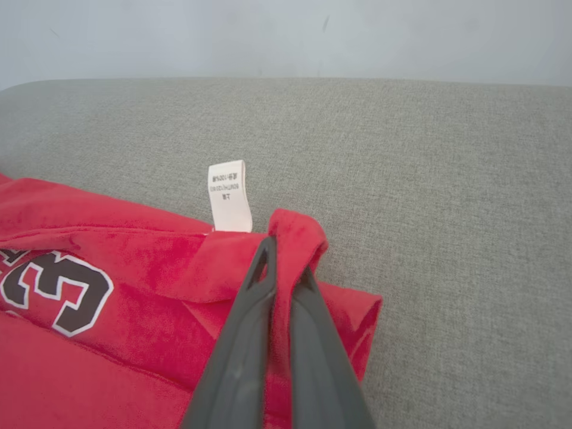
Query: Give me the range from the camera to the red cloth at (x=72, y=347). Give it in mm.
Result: 148 mm.
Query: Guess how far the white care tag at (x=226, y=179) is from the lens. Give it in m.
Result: 0.130 m.
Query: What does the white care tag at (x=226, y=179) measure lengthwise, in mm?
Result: 31 mm.
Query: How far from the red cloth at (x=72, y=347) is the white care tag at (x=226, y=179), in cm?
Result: 12.1 cm.
